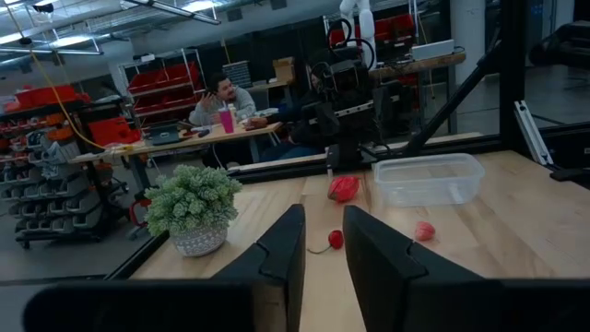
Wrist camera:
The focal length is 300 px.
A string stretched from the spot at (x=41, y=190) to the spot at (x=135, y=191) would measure 85 cm.
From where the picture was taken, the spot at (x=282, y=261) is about 6 cm away.
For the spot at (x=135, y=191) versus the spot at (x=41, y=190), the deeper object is the spot at (x=135, y=191).
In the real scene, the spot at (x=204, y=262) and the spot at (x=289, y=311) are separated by 45 cm, point to point.
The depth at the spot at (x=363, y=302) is 8 cm.
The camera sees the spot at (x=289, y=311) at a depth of 7 cm.
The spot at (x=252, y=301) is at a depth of 3 cm.
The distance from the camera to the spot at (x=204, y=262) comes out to 48 cm.
